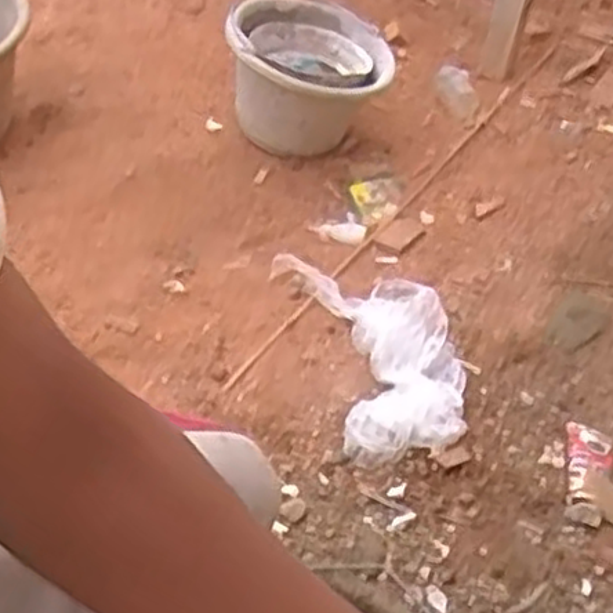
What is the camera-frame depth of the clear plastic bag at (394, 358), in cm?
114.0
